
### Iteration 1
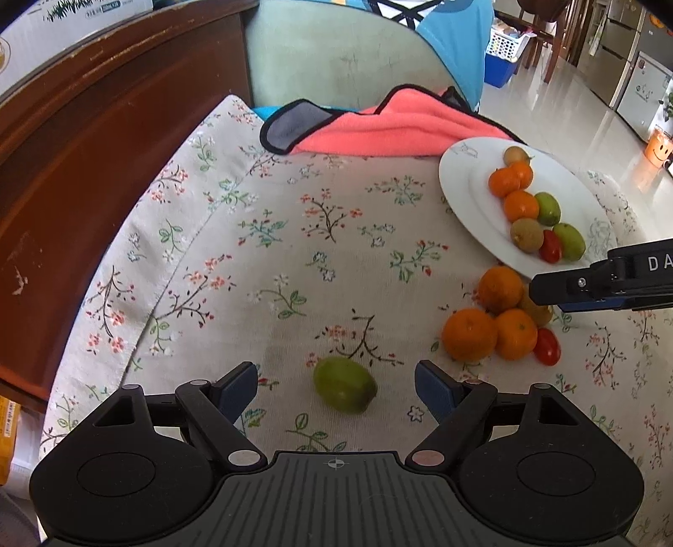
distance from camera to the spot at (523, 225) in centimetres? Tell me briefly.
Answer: Roughly 21.6 cm from the viewpoint.
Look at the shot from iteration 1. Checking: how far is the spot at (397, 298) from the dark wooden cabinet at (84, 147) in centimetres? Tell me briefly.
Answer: About 24.6 cm apart.
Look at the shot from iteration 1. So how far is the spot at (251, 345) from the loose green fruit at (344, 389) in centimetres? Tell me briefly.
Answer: approx 6.8 cm

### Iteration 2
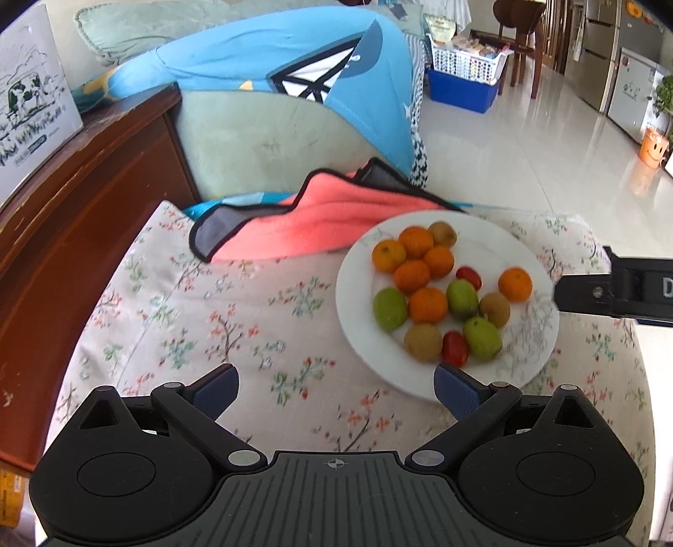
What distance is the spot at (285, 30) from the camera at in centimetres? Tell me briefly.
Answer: Approximately 24.4 cm.
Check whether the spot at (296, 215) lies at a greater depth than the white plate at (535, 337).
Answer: yes
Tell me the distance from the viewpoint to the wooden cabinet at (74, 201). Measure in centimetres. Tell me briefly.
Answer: Depth: 21.6 cm.
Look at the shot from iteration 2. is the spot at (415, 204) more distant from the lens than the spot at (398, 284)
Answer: yes
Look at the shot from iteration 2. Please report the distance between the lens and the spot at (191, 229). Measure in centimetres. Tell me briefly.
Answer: Roughly 33.8 cm.
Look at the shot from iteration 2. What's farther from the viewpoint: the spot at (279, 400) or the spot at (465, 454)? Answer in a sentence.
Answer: The spot at (279, 400) is the farther one.
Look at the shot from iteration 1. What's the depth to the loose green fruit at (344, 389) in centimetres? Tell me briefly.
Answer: 15.4 cm, roughly.
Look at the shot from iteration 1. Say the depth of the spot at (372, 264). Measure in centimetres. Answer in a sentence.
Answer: That's 22.0 cm.
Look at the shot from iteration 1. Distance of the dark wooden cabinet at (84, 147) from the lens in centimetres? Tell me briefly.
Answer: 14.8 cm.
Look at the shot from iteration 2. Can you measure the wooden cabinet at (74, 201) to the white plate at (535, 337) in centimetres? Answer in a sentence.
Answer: It's about 43.9 cm.
